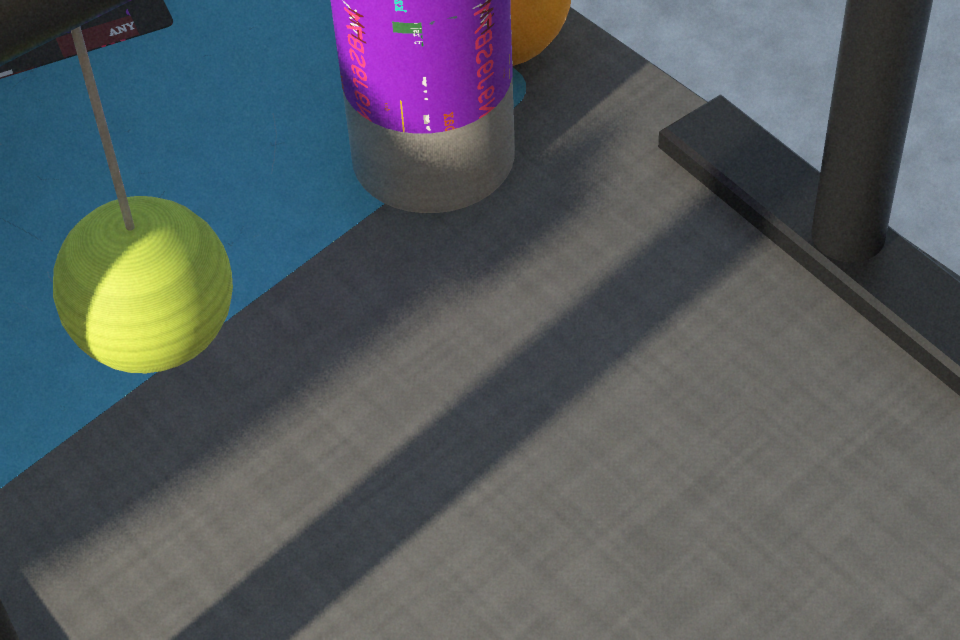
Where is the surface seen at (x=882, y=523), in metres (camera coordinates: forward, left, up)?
(0.564, -0.124, -0.063)

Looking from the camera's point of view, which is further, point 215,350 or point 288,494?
point 215,350

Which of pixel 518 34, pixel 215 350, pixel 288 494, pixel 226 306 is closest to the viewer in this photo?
pixel 226 306

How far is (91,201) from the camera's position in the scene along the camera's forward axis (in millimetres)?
663

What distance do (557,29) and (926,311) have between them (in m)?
0.176

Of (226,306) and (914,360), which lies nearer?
(226,306)

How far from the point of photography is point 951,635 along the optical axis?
21.22 inches

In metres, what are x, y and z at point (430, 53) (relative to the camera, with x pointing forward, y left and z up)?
(0.595, 0.016, 0.086)

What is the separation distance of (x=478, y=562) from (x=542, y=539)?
0.021m

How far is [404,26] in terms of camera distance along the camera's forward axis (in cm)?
58.5

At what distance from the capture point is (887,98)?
21.95 inches

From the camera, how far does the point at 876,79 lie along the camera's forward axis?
0.552 metres

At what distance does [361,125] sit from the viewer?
634 millimetres

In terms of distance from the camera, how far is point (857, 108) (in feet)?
1.848

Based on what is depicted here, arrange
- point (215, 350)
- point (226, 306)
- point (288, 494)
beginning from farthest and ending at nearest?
point (215, 350)
point (288, 494)
point (226, 306)

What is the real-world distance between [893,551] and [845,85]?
143 mm

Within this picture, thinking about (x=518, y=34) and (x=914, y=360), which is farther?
(x=518, y=34)

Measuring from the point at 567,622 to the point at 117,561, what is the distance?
140mm

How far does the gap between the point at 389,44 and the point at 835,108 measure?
0.471ft

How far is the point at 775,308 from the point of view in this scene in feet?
2.034

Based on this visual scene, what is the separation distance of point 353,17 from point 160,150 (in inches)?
4.75

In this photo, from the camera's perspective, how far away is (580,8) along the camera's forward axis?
209.6 cm

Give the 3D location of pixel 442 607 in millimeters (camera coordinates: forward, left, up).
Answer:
(552, 11, -87)
